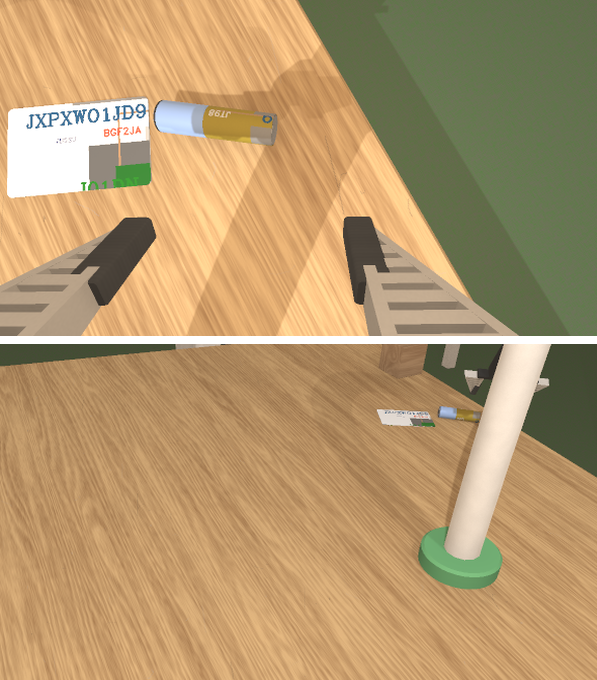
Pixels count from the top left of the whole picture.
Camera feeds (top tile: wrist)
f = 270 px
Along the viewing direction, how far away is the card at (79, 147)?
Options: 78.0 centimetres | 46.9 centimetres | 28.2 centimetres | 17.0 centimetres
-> 17.0 centimetres
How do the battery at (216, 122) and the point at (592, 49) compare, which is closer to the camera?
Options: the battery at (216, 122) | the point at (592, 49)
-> the battery at (216, 122)
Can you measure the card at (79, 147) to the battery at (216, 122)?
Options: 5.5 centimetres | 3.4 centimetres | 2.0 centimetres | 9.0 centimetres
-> 9.0 centimetres
